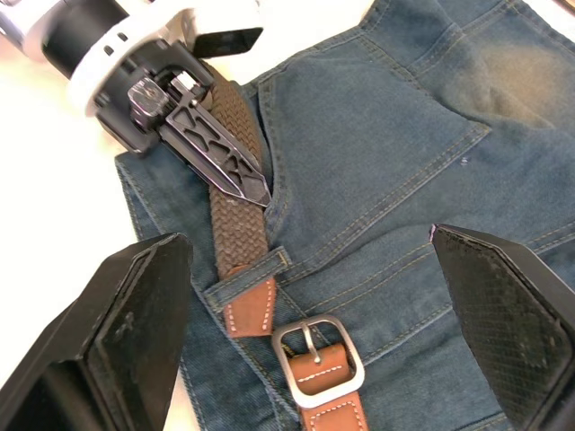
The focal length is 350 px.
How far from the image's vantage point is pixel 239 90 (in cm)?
25.2

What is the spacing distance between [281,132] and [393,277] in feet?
0.395

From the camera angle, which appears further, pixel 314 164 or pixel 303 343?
pixel 314 164

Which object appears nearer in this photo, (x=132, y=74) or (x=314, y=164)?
(x=132, y=74)

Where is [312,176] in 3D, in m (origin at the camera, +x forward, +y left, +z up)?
(0.236, -0.017, 0.023)

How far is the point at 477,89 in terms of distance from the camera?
0.279 metres

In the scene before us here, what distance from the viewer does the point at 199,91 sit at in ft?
0.576

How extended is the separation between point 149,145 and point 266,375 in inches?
5.15

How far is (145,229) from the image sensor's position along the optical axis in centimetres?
20.4

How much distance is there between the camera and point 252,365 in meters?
0.176

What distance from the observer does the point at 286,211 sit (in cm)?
21.7

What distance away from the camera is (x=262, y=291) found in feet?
0.587

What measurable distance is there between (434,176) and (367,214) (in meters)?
0.060

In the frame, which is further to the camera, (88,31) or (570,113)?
(570,113)

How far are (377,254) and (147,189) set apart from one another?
0.146 meters

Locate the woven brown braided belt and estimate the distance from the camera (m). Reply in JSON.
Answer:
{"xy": [237, 203], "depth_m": 0.190}

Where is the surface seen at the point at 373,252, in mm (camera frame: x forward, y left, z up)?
(220, -54, -26)

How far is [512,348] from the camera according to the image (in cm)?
6.8
